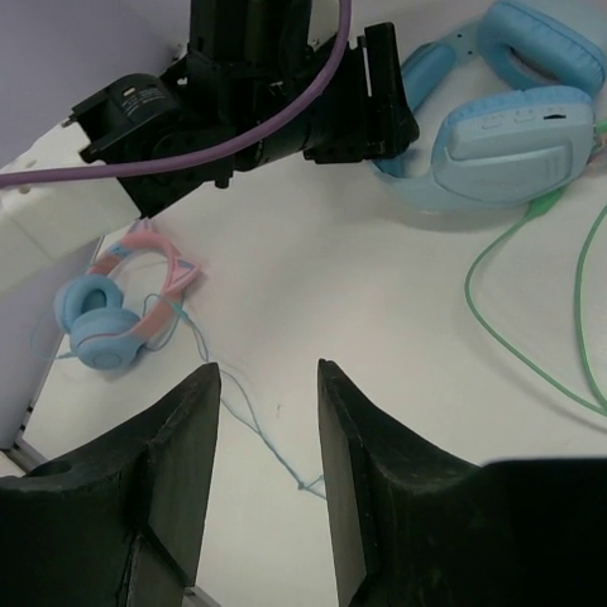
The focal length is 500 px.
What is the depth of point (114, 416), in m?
0.631
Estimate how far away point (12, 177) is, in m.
0.278
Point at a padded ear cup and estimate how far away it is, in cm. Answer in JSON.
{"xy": [538, 43], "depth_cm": 35.7}
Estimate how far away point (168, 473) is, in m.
0.083
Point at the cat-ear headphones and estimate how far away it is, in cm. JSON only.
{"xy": [108, 334], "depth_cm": 58.7}
